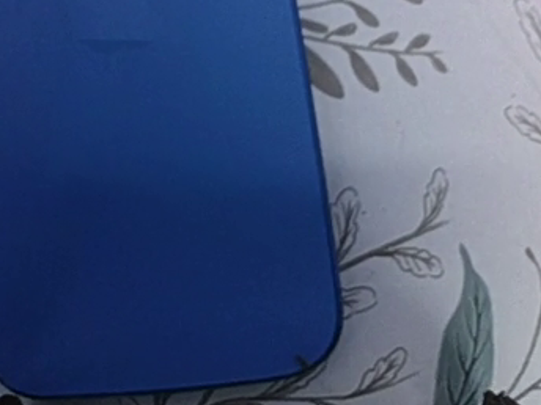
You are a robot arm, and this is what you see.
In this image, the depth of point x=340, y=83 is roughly 10.6 centimetres.
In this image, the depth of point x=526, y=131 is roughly 10.7 centimetres.
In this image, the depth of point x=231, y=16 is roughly 10.0 centimetres.
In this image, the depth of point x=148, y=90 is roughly 9.8 centimetres.
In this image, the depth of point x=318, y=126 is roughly 10.5 centimetres.
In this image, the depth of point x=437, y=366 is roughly 10.3 centimetres.
